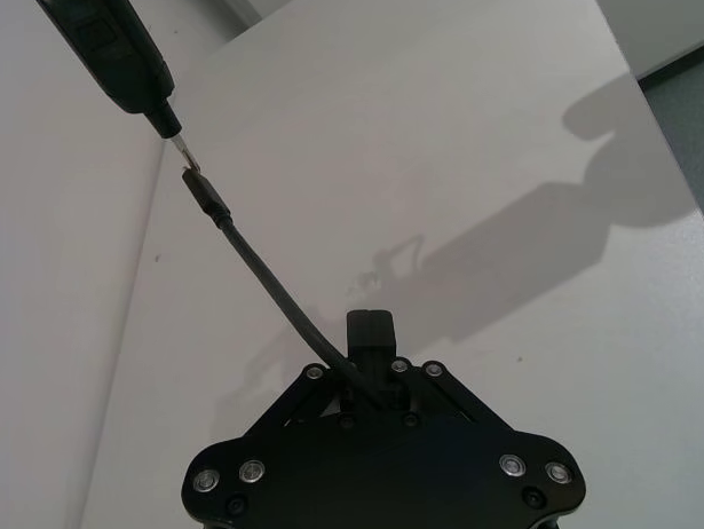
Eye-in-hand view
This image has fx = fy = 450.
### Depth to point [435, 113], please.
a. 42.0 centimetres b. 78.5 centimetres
a. 42.0 centimetres

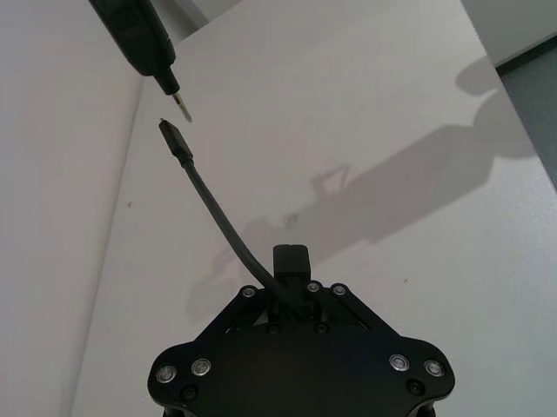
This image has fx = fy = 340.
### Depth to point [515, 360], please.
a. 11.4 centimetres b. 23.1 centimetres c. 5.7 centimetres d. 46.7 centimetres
b. 23.1 centimetres

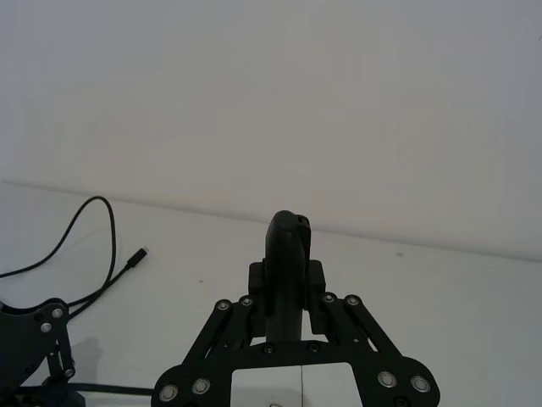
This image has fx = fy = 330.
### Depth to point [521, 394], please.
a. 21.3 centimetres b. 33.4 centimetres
b. 33.4 centimetres

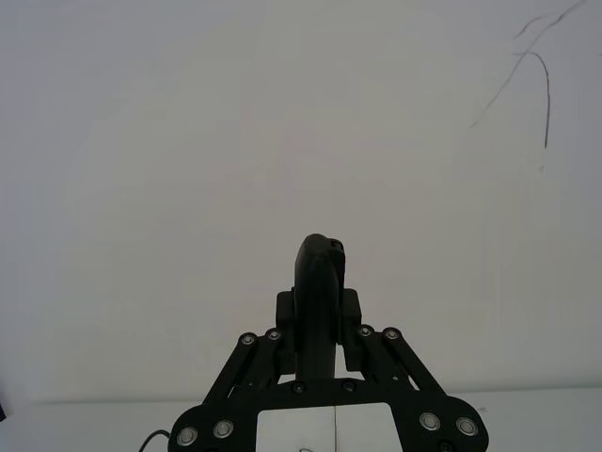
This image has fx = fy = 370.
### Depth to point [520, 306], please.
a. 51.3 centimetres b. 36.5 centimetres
a. 51.3 centimetres

